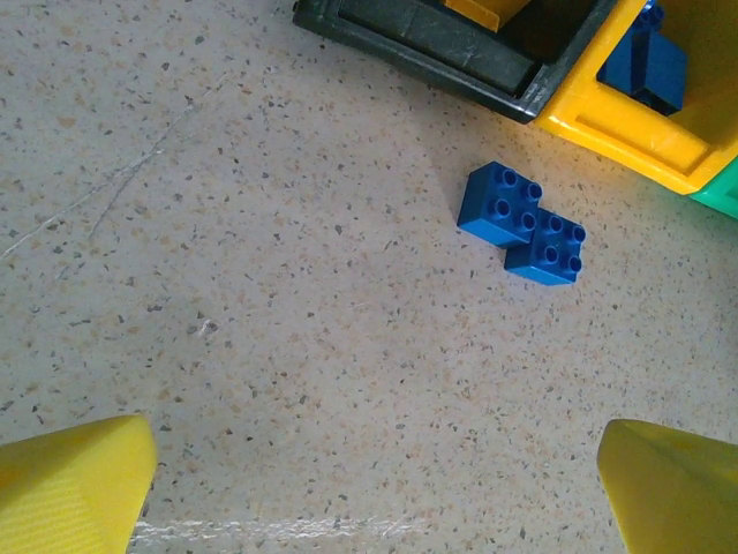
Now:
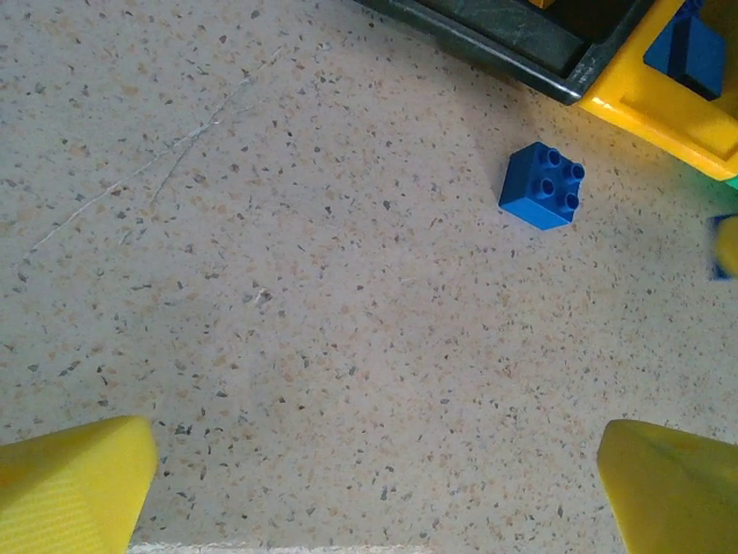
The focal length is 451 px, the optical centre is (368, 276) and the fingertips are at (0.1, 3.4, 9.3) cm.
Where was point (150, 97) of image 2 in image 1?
[88, 128]
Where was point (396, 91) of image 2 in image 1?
[348, 113]
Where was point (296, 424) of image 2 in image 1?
[244, 455]
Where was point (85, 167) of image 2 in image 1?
[19, 202]
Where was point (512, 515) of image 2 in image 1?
[472, 539]
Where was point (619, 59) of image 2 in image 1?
[572, 78]
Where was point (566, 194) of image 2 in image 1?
[523, 214]
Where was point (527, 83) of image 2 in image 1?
[481, 103]
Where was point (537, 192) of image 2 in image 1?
[492, 213]
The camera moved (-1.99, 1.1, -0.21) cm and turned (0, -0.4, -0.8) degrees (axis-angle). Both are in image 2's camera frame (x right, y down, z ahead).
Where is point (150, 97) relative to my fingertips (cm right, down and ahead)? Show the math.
Same point in image 1: (88, 128)
Lens distortion: small
Without the rotation = (88, 128) rotated by (0, 0.4, 0.8) degrees = (94, 125)
Parallax in x = 94 - 150 = -56 px
Pixels from centre = 94 - 368 = -274 px
Depth = (focal length * move right - pixels from centre * move ahead) / parallax = (451 * (-1.99) - (-274) * (-0.21)) / (-56) = (-897.49 - 57.54) / (-56) = -955.03 / (-56) = 17.1 cm
Right of the camera = (x - centre x) * depth / focal length = (150 - 368) * 17.1 / 451 = -8.3 cm
Down from the camera = (y - centre y) * depth / focal length = (97 - 276) * 17.1 / 451 = -6.8 cm
From the fingertips = (right, down, depth) - fingertips = (-8.3, -6.8, 17.1) - (0.1, 3.4, 9.3) = (-8.4, -10.2, 7.8) cm
Between the fingers? no
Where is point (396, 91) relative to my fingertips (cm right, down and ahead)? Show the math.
Same point in image 1: (348, 113)
Lens distortion: small
Without the rotation = (348, 113) rotated by (0, 0.4, 0.8) degrees = (353, 113)
Parallax in x = 353 - 396 = -43 px
Pixels from centre = 353 - 368 = -15 px
Depth = (focal length * move right - pixels from centre * move ahead) / parallax = (451 * (-1.99) - (-15) * (-0.21)) / (-43) = (-897.49 - 3.15) / (-43) = -900.64 / (-43) = 20.9 cm
Right of the camera = (x - centre x) * depth / focal length = (396 - 368) * 20.9 / 451 = 1.3 cm
Down from the camera = (y - centre y) * depth / focal length = (91 - 276) * 20.9 / 451 = -8.6 cm
From the fingertips = (right, down, depth) - fingertips = (1.3, -8.6, 20.9) - (0.1, 3.4, 9.3) = (1.2, -12.0, 11.6) cm
Between the fingers? no
